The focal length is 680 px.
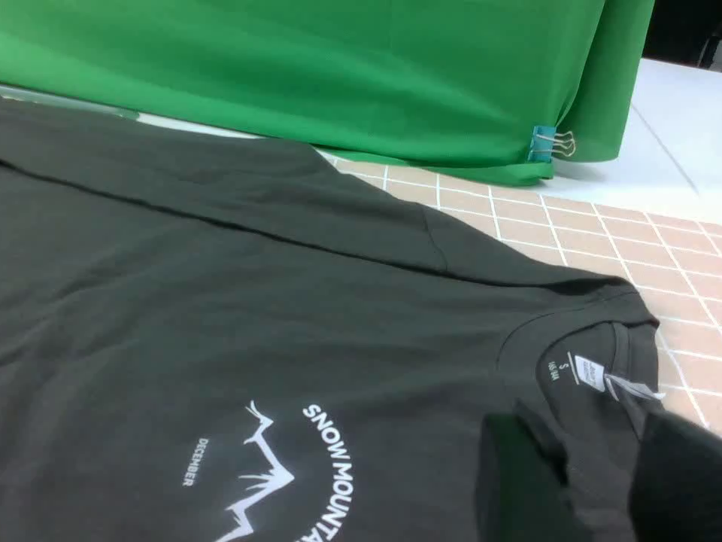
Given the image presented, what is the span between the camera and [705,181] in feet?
1.94

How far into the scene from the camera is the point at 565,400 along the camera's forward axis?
0.34 meters

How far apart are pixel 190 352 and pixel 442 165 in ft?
0.96

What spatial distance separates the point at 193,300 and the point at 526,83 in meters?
0.30

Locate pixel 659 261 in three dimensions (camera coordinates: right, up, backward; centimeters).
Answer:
(19.8, 0.6, -46.9)

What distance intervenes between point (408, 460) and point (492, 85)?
12.49 inches

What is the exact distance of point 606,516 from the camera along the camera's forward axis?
291 millimetres

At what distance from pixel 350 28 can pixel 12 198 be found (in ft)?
0.85

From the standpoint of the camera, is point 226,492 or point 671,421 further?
point 226,492

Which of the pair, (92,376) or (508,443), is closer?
(508,443)

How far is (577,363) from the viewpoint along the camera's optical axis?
0.36 meters

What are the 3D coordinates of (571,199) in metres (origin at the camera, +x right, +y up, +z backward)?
(0.160, 0.055, -0.532)

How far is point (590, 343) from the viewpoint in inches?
14.96

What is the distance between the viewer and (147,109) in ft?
1.77

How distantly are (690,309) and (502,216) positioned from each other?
0.13 metres

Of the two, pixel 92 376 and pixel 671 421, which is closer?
pixel 671 421

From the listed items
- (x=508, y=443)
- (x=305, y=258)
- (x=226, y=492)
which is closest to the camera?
(x=508, y=443)

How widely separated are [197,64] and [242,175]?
0.11 meters

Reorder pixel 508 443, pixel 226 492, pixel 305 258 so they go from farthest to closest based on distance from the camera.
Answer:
pixel 305 258 > pixel 226 492 > pixel 508 443

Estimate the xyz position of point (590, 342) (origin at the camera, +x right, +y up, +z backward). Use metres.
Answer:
(0.124, -0.039, -0.380)

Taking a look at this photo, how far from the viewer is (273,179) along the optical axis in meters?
0.47

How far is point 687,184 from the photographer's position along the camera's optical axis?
0.58 meters

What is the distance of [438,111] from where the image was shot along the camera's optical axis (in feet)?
1.73
